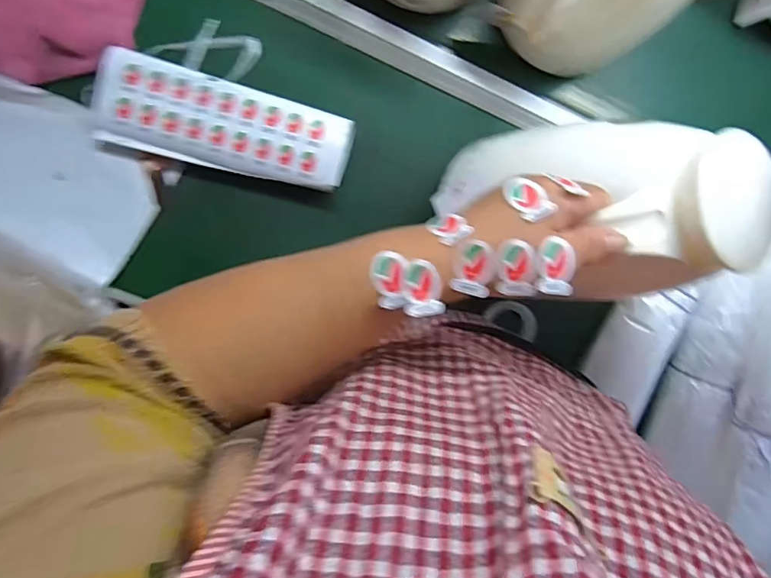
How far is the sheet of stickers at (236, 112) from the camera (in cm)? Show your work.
Edge pixels: (92, 89), (349, 155)
Real span ≈ 26.3 cm
Apparent span = √((349 − 92)² + (155 − 89)²) = 265 px
Focal length ≈ 510 px
Depth = focal length × real span ÷ apparent span = 510 × 26.3 ÷ 265 = 50.6 cm
